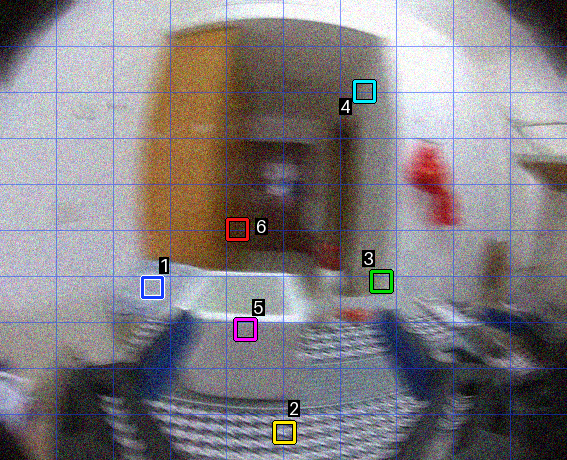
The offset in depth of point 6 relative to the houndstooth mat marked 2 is 2.37 m.
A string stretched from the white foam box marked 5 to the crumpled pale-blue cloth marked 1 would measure 1.18 m.
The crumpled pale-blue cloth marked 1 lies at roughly 1.14 m from the camera.
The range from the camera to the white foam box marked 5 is 0.25 m.
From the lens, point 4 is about 1.68 m away.
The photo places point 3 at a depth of 1.59 m.
